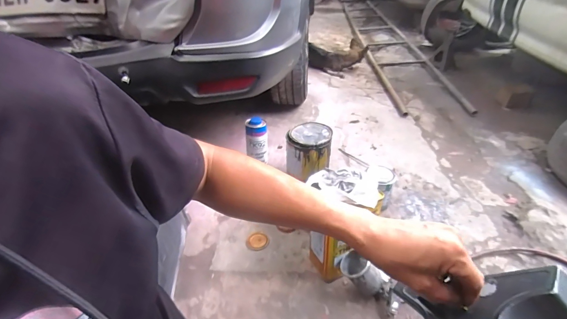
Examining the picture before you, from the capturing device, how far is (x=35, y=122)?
180mm

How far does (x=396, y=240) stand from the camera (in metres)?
0.329

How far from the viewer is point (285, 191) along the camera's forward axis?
0.382m

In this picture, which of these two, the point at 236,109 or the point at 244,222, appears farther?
the point at 236,109

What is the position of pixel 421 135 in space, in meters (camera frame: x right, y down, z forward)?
(0.655, -0.113, 1.446)

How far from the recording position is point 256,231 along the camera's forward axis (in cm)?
98.6

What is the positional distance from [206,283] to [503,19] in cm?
197.1

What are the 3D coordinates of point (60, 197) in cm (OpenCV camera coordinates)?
(-14.2, 2.4, 19.4)

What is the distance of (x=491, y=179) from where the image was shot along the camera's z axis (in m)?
1.185

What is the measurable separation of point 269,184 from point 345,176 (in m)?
0.409

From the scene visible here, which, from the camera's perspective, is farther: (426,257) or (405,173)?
(405,173)

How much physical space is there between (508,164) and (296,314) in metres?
1.080

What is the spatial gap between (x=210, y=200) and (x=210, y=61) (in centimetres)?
60.2

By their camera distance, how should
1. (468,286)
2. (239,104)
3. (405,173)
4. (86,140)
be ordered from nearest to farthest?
(86,140)
(468,286)
(405,173)
(239,104)

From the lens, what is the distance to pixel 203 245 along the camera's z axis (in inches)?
37.81

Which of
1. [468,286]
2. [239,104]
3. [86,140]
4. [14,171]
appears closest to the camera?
[14,171]

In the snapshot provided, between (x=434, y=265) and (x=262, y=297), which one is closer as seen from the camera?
(x=434, y=265)

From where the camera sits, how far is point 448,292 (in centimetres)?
31.9

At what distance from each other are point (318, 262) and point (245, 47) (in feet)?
2.205

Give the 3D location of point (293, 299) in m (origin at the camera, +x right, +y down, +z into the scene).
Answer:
(0.027, 0.372, 0.809)

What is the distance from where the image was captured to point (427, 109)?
1669mm

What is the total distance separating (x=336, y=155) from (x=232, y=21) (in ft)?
2.180

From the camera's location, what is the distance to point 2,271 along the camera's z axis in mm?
165
